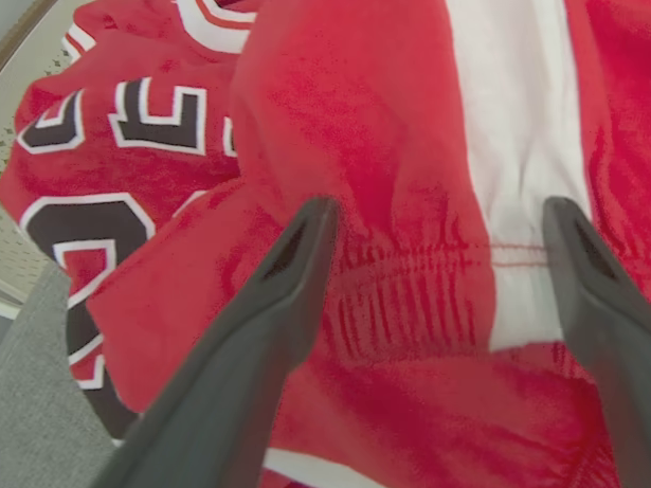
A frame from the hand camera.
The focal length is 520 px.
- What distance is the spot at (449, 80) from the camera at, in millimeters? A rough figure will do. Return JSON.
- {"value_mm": 100}
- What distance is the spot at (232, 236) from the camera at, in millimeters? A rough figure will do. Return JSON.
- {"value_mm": 141}
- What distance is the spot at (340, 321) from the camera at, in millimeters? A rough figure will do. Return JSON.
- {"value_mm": 113}
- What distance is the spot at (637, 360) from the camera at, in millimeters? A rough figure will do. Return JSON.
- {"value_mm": 65}
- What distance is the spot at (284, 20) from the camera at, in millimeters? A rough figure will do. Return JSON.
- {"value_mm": 115}
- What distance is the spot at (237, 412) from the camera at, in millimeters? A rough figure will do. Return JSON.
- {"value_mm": 71}
